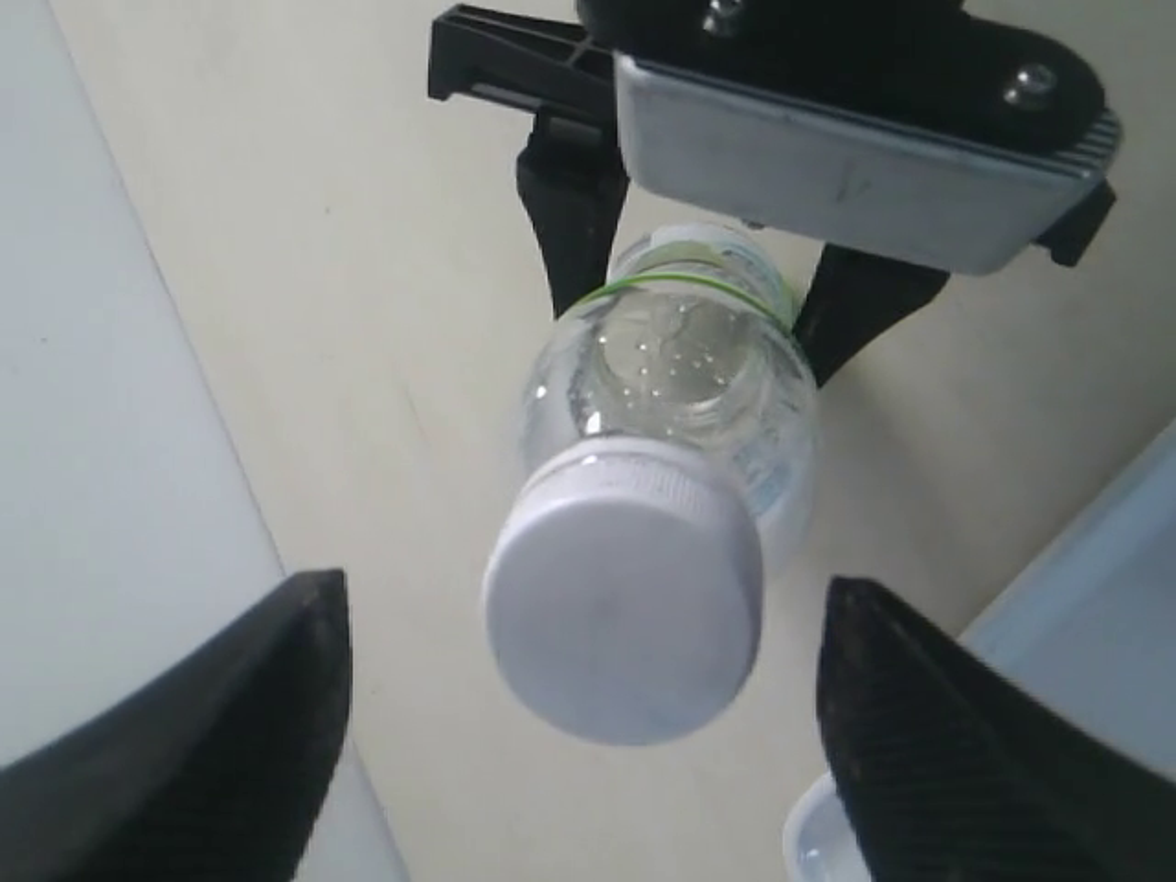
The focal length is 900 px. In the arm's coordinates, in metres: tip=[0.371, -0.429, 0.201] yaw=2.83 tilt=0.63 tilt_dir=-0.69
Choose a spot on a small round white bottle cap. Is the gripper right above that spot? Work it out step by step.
Small round white bottle cap: pixel (621, 592)
Going straight down, the gripper lands at: (596, 641)
Error right in the image ≈ 0.005 m
Error up in the image ≈ 0.008 m
Image right, in the arm's axes = (cos(yaw), sin(yaw)) = (cos(2.83), sin(2.83)) = (-0.952, 0.307)
Image up, in the arm's axes = (-sin(yaw), cos(yaw)) = (-0.307, -0.952)
Move = error right × image right + error up × image up = 0.005 × (-0.952, 0.307) + 0.008 × (-0.307, -0.952) = (-0.007, -0.006) m
Target = tip + move = (0.371, -0.429) + (-0.007, -0.006) = (0.364, -0.435) m
Distance to move = √((-0.007)² + (-0.006)²) = 0.009 m
Lined up (within 0.02 m)? 0.009 < 0.02, so yes
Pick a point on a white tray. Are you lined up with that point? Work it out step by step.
White tray: pixel (1079, 633)
Going straight down, the gripper lands at: (596, 641)
Error right in the image ≈ 0.038 m
Error up in the image ≈ -0.063 m
Image right, in the arm's axes = (cos(yaw), sin(yaw)) = (cos(2.83), sin(2.83)) = (-0.952, 0.307)
Image up, in the arm's axes = (-sin(yaw), cos(yaw)) = (-0.307, -0.952)
Move = error right × image right + error up × image up = 0.038 × (-0.952, 0.307) + (-0.063) × (-0.307, -0.952) = (-0.017, 0.072) m
Target = tip + move = (0.371, -0.429) + (-0.017, 0.072) = (0.354, -0.357) m
Distance to move = √((-0.017)² + 0.072²) = 0.074 m
Lined up (within 0.02 m)? 0.074 ≥ 0.02, so no
